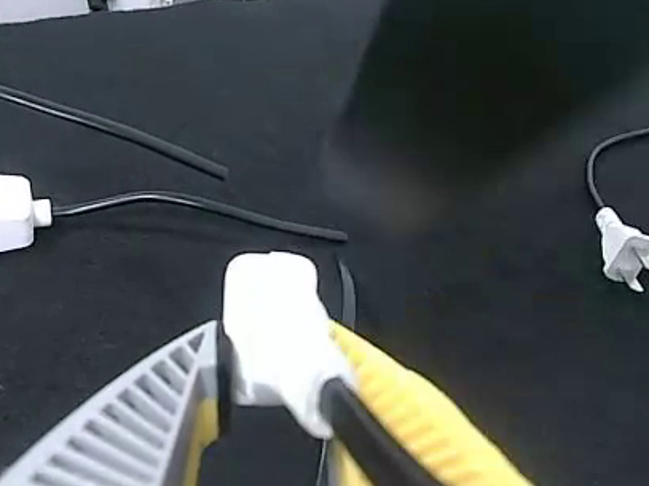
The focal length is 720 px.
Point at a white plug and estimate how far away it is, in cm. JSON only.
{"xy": [627, 249], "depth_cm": 32.0}
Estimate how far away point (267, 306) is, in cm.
12.7
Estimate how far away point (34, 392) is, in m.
0.244
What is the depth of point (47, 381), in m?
0.248
